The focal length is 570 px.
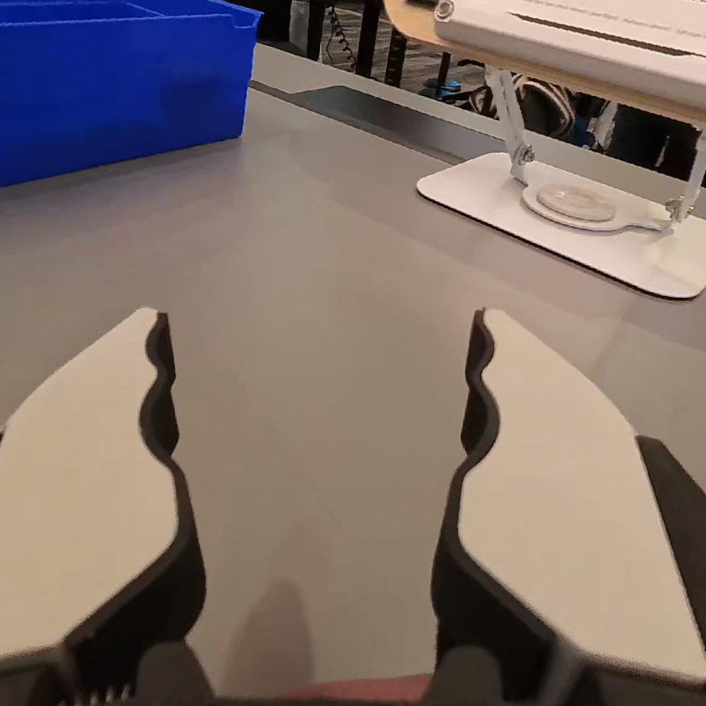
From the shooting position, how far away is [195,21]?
424 mm

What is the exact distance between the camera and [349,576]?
0.20 metres

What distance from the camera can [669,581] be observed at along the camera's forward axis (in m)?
0.07

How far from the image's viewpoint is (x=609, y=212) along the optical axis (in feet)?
1.51

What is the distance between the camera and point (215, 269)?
0.34 meters

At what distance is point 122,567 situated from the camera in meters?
0.07

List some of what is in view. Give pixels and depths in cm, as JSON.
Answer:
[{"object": "bare grey table", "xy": [308, 225], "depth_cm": 40.4}]

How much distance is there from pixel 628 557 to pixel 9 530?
78mm

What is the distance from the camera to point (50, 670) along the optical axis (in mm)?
58

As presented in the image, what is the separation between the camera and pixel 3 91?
352mm

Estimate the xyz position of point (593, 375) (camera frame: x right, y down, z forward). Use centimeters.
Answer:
(12.6, 1.3, 31.0)

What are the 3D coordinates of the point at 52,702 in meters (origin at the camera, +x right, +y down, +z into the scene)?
(-0.032, 0.037, 0.058)
